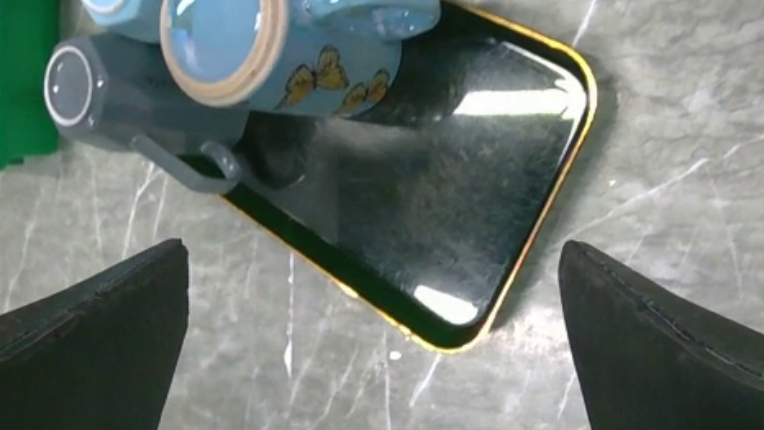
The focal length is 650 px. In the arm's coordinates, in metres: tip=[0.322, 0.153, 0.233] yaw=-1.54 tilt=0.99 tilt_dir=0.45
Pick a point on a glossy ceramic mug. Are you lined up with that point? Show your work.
Glossy ceramic mug: at (269, 32)
Where the gripper would land if lowered straight down: (610, 210)
Gap right in the image ~ -0.124 m
Gap up in the image ~ 0.084 m
Image right, in the arm's axes = (cos(yaw), sin(yaw)) = (cos(-1.54), sin(-1.54)) = (0.031, -1.000)
Image up, in the arm's axes = (-sin(yaw), cos(yaw)) = (1.000, 0.031)
Move = gap right * image right + gap up * image up = -0.124 * (0.031, -1.000) + 0.084 * (1.000, 0.031) = (0.080, 0.127) m
Goal = tip + move = (0.322, 0.153) + (0.080, 0.127) = (0.402, 0.280) m
Length of the move = sqrt(0.080**2 + 0.127**2) = 0.150 m
Lined up (within 0.02 m)? 0.150 >= 0.02, so no
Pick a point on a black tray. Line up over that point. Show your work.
Black tray: at (418, 201)
Where the gripper would land if lowered straight down: (610, 210)
Gap right in the image ~ -0.113 m
Gap up in the image ~ 0.002 m
Image right, in the arm's axes = (cos(yaw), sin(yaw)) = (cos(-1.54), sin(-1.54)) = (0.031, -1.000)
Image up, in the arm's axes = (-sin(yaw), cos(yaw)) = (1.000, 0.031)
Move = gap right * image right + gap up * image up = -0.113 * (0.031, -1.000) + 0.002 * (1.000, 0.031) = (-0.002, 0.113) m
Goal = tip + move = (0.322, 0.153) + (-0.002, 0.113) = (0.320, 0.266) m
Length of the move = sqrt((-0.002)**2 + 0.113**2) = 0.113 m
Lined up before moving (within 0.02 m)? 0.113 >= 0.02, so no
